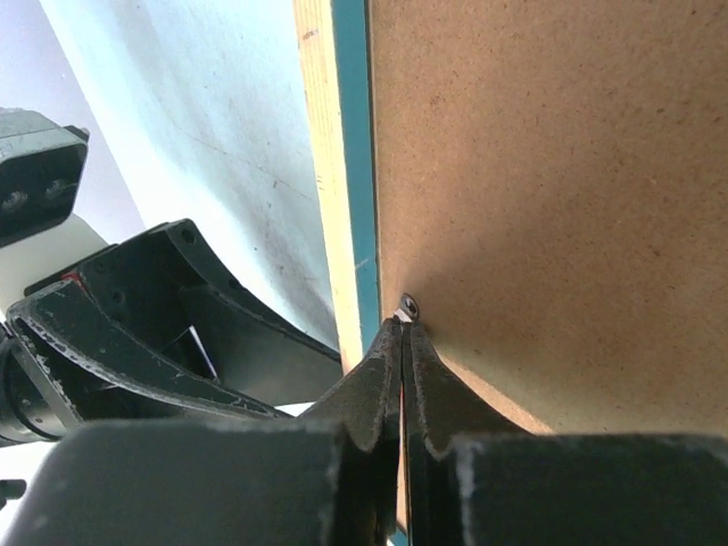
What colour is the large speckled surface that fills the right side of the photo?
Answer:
Brown
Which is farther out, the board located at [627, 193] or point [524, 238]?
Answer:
Point [524, 238]
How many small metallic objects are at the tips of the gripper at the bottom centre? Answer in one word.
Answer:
One
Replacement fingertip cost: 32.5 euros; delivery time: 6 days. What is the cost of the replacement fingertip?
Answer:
32.5 euros
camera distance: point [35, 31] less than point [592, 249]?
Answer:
No
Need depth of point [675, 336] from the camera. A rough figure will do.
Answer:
About 8 centimeters
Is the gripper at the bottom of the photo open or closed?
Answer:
The gripper is closed, or very nearly so.
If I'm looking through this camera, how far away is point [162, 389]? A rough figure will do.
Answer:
About 18 centimeters
